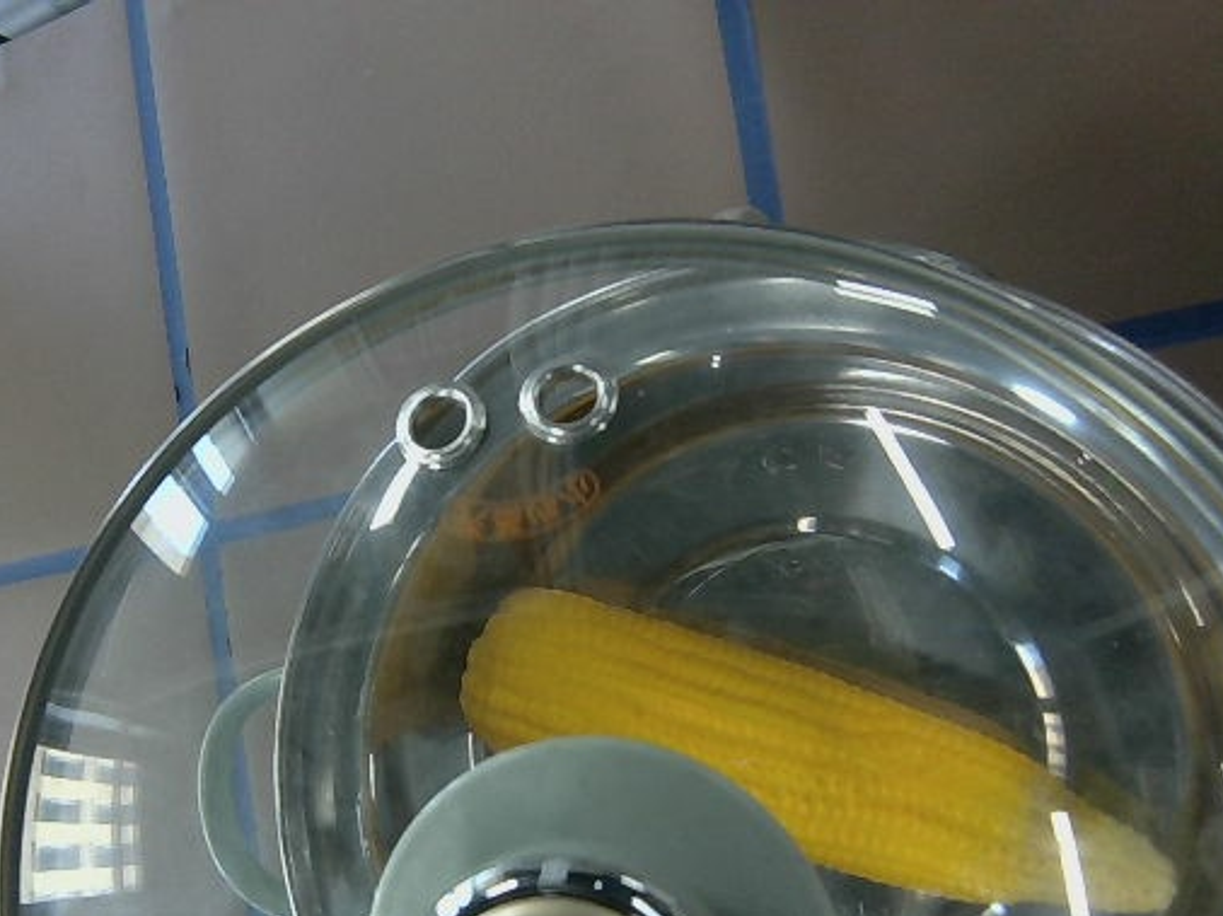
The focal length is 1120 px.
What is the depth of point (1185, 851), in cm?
19.8
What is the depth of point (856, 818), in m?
0.229
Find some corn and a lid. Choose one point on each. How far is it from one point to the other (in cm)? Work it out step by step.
Corn: at (818, 748), depth: about 23.2 cm
Lid: at (184, 728), depth: about 24.3 cm
Difference across the image: about 13.5 cm
Depth difference = 24.3 - 23.2 = 1.1 cm
Total distance = sqrt(difference across the image^2 + depth difference^2) = sqrt(13.5^2 + 1.1^2) = 13.5 cm
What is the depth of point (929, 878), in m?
0.223
